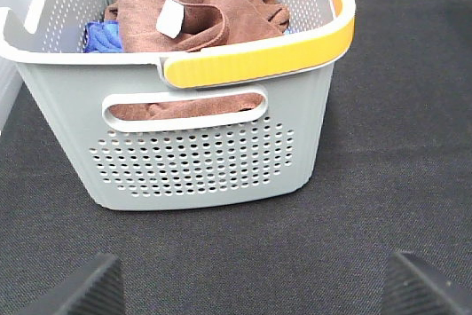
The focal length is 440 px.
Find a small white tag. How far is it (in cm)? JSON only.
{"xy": [169, 17], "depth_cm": 45.0}
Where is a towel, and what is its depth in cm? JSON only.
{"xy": [209, 20], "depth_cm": 44.8}
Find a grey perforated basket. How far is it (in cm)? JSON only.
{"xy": [192, 153], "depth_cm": 36.2}
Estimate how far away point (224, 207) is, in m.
0.431
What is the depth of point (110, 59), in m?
0.286
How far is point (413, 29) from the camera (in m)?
0.624
